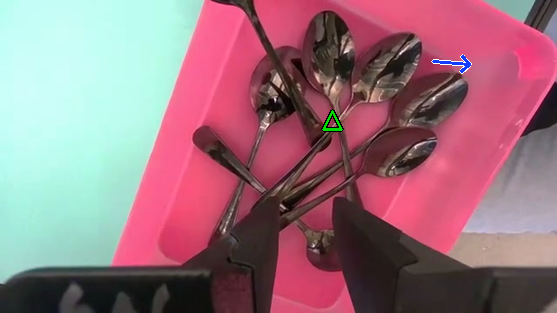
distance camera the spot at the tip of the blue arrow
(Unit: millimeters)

190 mm

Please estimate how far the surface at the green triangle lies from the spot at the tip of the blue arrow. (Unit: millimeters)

99 mm

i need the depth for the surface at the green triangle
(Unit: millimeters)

210 mm

